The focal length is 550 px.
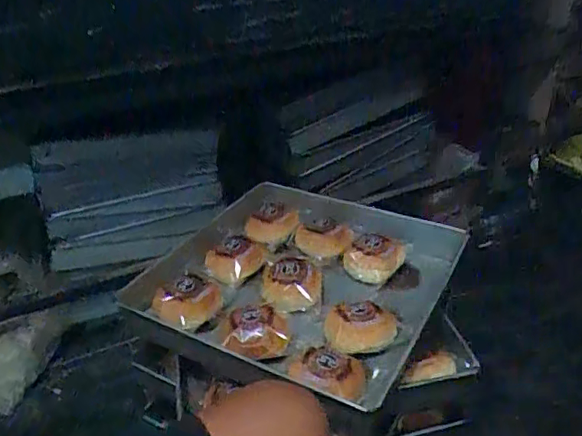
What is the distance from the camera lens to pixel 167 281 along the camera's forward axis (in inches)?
34.44

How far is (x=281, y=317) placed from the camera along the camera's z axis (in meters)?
0.766

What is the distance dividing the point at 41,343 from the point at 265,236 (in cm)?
61.8

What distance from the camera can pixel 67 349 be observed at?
1211 mm

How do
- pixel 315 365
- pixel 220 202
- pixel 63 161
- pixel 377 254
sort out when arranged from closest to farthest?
pixel 315 365 → pixel 377 254 → pixel 220 202 → pixel 63 161

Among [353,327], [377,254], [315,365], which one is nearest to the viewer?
[315,365]

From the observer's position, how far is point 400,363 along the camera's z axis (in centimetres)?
73.4

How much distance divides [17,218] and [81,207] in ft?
0.583

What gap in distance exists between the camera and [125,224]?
130.3 centimetres

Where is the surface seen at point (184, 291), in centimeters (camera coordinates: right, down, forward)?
(-16.1, 11.2, 83.4)

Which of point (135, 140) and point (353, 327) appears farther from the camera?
point (135, 140)

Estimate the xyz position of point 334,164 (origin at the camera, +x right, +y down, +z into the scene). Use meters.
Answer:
(0.102, -0.128, 1.301)

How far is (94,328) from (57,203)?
31.7cm

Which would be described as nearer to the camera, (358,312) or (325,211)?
(358,312)

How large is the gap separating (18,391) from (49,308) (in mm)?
189

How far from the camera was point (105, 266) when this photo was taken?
128.8cm

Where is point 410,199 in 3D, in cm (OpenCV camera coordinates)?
(31.3, -4.9, 143.9)

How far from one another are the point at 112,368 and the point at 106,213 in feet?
1.192

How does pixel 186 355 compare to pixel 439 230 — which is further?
pixel 439 230

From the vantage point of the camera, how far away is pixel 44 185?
1.326 metres

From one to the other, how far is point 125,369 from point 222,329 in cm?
50.1

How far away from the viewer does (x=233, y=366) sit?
2.344 feet

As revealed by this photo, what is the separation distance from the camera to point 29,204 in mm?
1346
